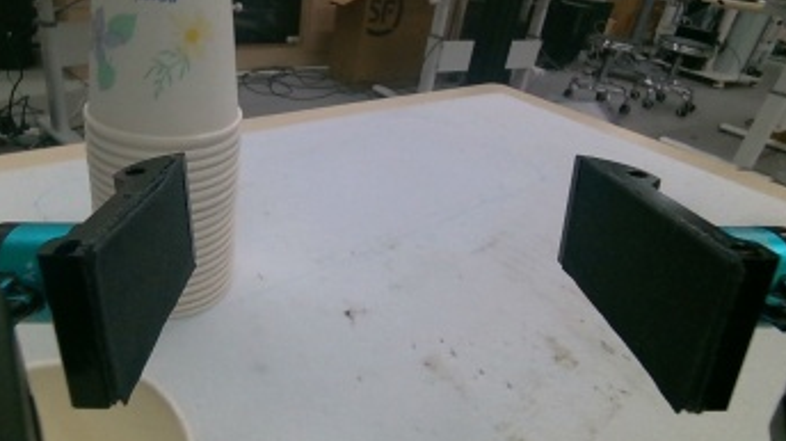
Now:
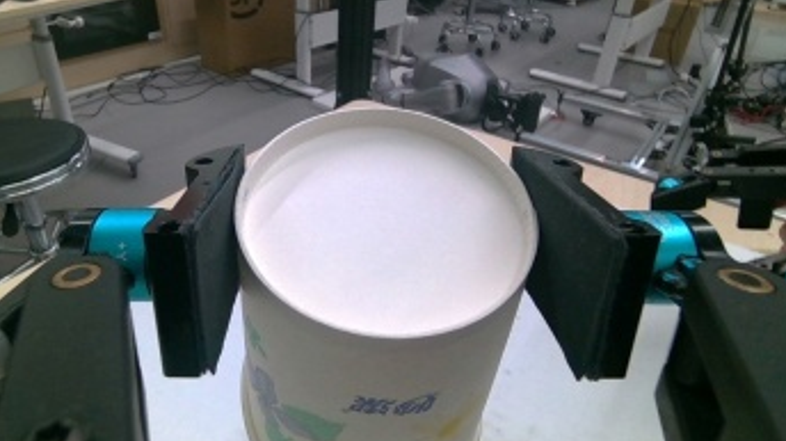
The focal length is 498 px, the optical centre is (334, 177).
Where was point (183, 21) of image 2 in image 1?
[321, 32]
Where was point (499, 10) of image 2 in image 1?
[634, 77]
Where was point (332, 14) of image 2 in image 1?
[464, 44]
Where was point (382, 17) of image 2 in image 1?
[514, 57]
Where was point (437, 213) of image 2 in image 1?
out of view
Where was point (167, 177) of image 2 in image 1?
hidden
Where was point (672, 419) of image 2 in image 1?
on the gripper
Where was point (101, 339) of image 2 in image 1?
on the gripper
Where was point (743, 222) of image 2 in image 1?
out of view
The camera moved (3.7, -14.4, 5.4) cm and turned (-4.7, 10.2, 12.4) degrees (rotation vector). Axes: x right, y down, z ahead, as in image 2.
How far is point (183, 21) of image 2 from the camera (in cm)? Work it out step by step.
Same point in image 1: (321, 32)
Lens distortion: small
Corrected for the turn = (321, 32) rotated by (4.7, -10.2, -12.4) degrees = (192, -1)
Shift in y = -1 - 21 = -22 px
Pixels from centre = -1 - 177 = -178 px
Depth = (focal length · move down - pixels from centre · move ahead) / shift = (498 · (-14.4) - (-178) · 5.4) / (-22) = (-7171.2 - (-961.2)) / (-22) = -6210 / (-22) = 282.3 cm
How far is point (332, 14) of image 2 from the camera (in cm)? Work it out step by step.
Same point in image 1: (464, 44)
Lens distortion: small
Corrected for the turn = (464, 44) rotated by (4.7, -10.2, -12.4) degrees = (340, -12)
Shift in y = -12 - 14 = -26 px
Pixels from centre = -12 - 177 = -189 px
Depth = (focal length · move down - pixels from centre · move ahead) / shift = (498 · (-14.4) - (-189) · 5.4) / (-26) = (-7171.2 - (-1020.6)) / (-26) = -6150.6 / (-26) = 236.6 cm
